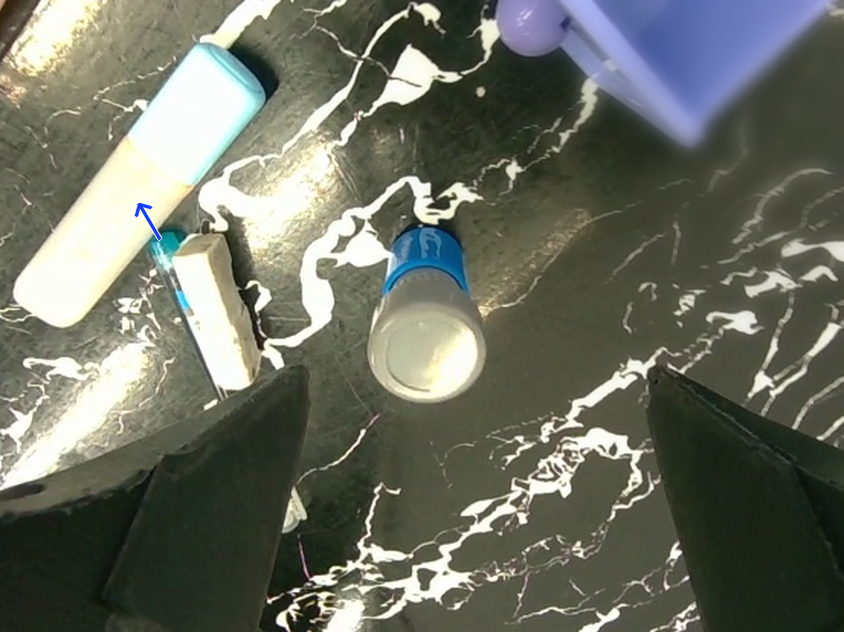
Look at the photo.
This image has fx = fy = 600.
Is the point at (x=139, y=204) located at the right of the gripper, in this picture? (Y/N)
N.
